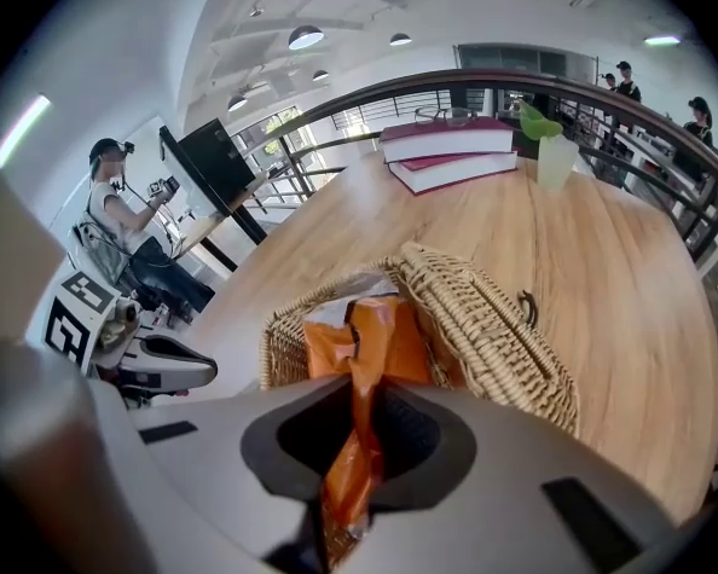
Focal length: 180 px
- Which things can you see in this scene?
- There is a wicker basket, an orange packet, stacked books, glasses, a pale green cup, a wooden table, a railing, hanging lamps and some people.
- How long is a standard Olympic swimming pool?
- An Olympic swimming pool is 50 metres long.
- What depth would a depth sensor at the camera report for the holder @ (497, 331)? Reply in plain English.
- The camera sees the holder @ (497, 331) at a depth of 0.089 m.
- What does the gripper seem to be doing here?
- Handling an orange packet at a basket
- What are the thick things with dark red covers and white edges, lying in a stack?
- Books
